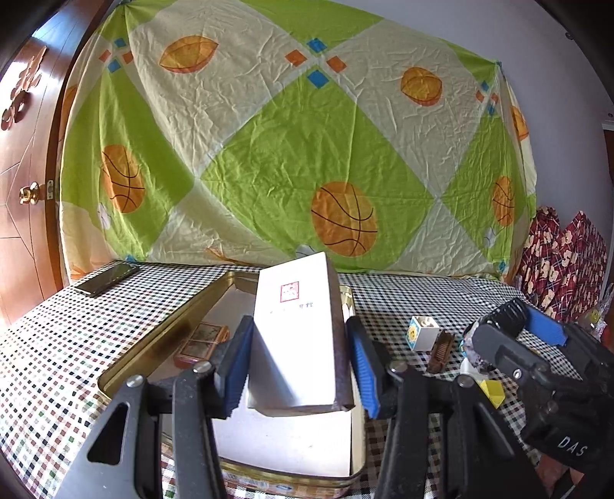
[request] Pick the farther one: point (235, 210) or point (302, 347).
[reply] point (235, 210)
[request] Which is at less depth: point (146, 352) or point (253, 153)?
[reply] point (146, 352)
[request] When you look at this picture and think about how far things are from the camera, which would you say is nearer, point (221, 181) or point (134, 293)?
[reply] point (134, 293)
[request] How far is point (438, 96) from where the picture was taken in cm?
[reply] around 41.3 cm
[request] Next, the distance between point (221, 181) and point (235, 210). Answer in cm.
[reply] around 6.9 cm
